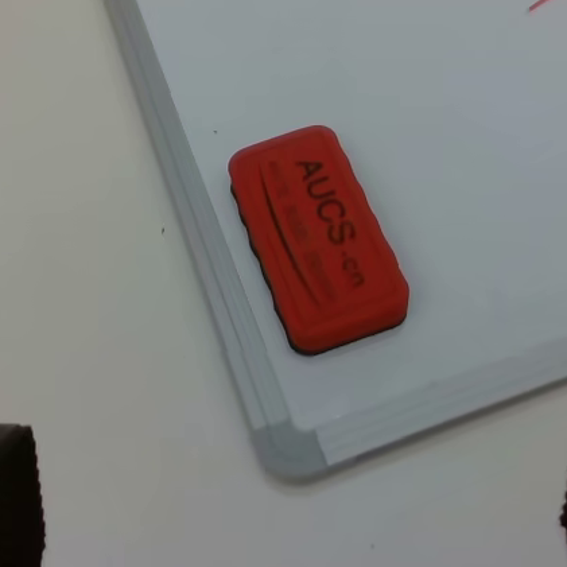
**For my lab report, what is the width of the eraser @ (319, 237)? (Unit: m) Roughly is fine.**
0.06 m.

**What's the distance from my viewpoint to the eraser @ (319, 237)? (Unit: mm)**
363 mm.

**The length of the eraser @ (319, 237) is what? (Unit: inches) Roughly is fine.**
4 in.

